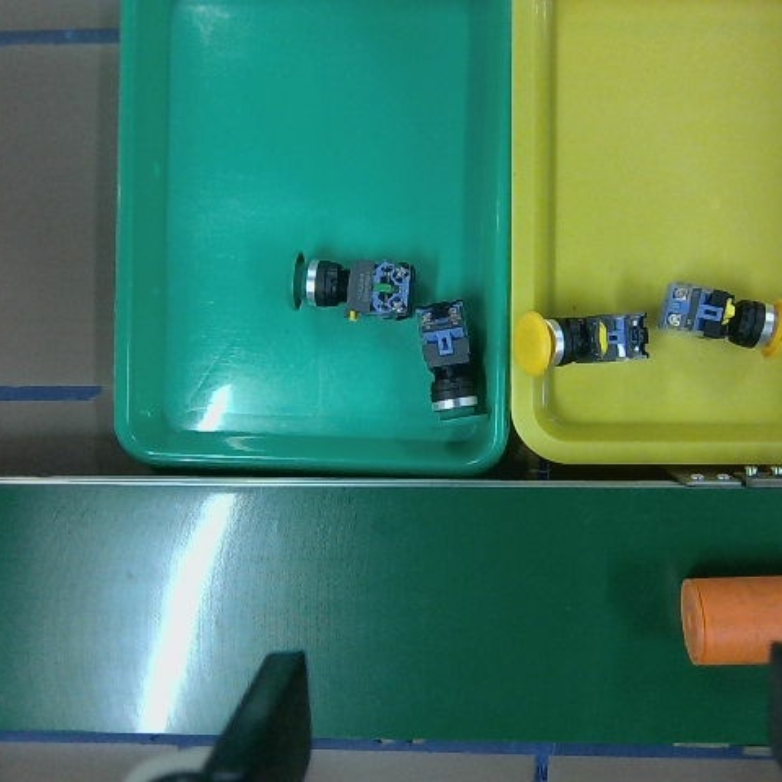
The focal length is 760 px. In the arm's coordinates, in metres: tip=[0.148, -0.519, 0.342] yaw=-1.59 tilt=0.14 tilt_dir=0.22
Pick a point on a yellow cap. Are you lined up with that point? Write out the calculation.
Yellow cap: at (533, 334)
Going straight down, the gripper lands at: (517, 502)
Gap right in the picture ≈ 0.012 m
Gap up in the picture ≈ 0.097 m
Picture right, in the arm's axes = (cos(yaw), sin(yaw)) = (cos(-1.59), sin(-1.59)) = (-0.019, -1.000)
Picture up, in the arm's axes = (-sin(yaw), cos(yaw)) = (1.000, -0.019)
Move = gap right * picture right + gap up * picture up = 0.012 * (-0.019, -1.000) + 0.097 * (1.000, -0.019) = (0.097, -0.014) m
New position = tip + move = (0.148, -0.519) + (0.097, -0.014) = (0.245, -0.533) m
Distance to move = sqrt(0.097^2 + (-0.014)^2) = 0.098 m
Lined up (within 0.02 m)? 0.098 >= 0.02, so no
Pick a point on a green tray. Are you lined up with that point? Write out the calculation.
Green tray: at (328, 129)
Going straight down, the gripper lands at: (517, 502)
Gap right in the picture ≈ -0.116 m
Gap up in the picture ≈ 0.240 m
Picture right, in the arm's axes = (cos(yaw), sin(yaw)) = (cos(-1.59), sin(-1.59)) = (-0.019, -1.000)
Picture up, in the arm's axes = (-sin(yaw), cos(yaw)) = (1.000, -0.019)
Move = gap right * picture right + gap up * picture up = -0.116 * (-0.019, -1.000) + 0.240 * (1.000, -0.019) = (0.242, 0.111) m
New position = tip + move = (0.148, -0.519) + (0.242, 0.111) = (0.390, -0.408) m
Distance to move = sqrt(0.242^2 + 0.111^2) = 0.266 m
Lined up (within 0.02 m)? 0.266 >= 0.02, so no
